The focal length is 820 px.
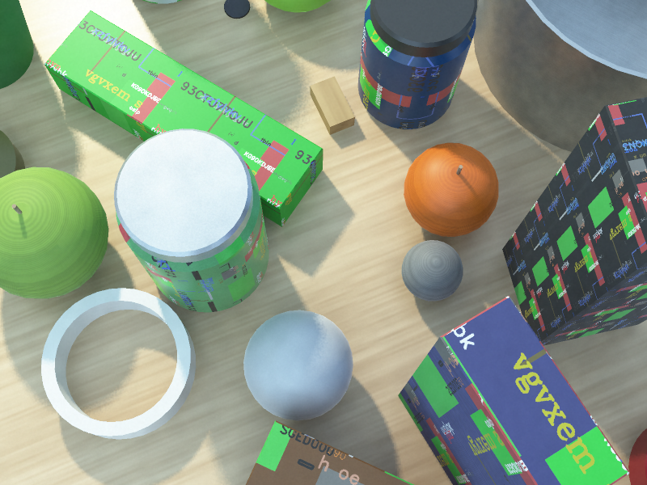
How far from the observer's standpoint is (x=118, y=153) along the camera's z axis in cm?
58.2

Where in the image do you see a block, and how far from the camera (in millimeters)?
(331, 105), 580 millimeters

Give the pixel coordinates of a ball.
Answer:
(298, 364)

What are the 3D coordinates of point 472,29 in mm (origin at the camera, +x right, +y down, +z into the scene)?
(92, -132, 508)

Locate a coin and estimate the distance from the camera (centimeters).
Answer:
(236, 8), 61.7 centimeters

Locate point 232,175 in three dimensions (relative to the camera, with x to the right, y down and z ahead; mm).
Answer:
(-49, -37, 445)

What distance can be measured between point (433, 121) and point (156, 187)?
226 millimetres

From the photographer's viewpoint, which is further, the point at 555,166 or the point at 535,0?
the point at 535,0

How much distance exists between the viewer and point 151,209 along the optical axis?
439 mm

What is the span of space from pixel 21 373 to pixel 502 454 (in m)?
0.325

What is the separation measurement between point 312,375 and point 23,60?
0.316m

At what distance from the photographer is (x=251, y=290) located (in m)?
0.540

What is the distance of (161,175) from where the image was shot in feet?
1.459

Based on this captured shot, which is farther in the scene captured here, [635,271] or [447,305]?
[447,305]

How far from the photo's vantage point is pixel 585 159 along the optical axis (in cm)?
39.4

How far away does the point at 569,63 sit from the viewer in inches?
19.49

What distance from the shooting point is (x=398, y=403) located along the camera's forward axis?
1.736 ft

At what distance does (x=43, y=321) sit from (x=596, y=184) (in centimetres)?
35.9

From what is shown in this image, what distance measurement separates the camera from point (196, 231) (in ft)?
1.428

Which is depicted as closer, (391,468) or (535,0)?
(391,468)
